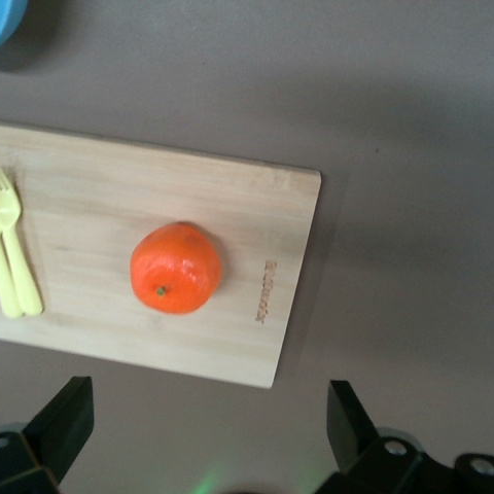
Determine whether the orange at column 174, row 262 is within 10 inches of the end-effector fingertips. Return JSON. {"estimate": true}
